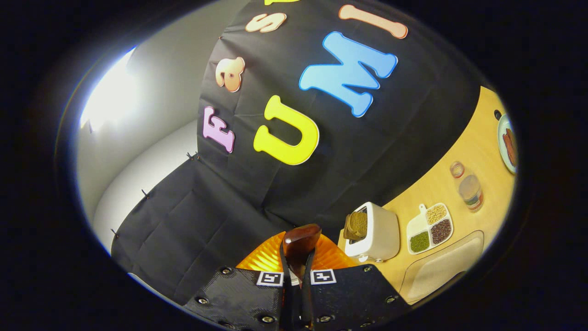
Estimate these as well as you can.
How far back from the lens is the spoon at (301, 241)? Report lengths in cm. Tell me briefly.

8.9 cm or so.

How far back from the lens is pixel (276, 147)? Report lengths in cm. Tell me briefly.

64.0 cm or so.

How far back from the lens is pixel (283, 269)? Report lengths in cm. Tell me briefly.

7.1 cm or so.

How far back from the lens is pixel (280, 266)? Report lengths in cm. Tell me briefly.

7.4 cm or so.

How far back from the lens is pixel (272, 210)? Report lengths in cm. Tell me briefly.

81.4 cm or so.

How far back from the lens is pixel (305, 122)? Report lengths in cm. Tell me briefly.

53.0 cm or so.

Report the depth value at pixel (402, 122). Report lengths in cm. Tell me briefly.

37.6 cm.

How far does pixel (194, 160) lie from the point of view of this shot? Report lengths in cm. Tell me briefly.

Roughly 89.1 cm from the viewpoint.

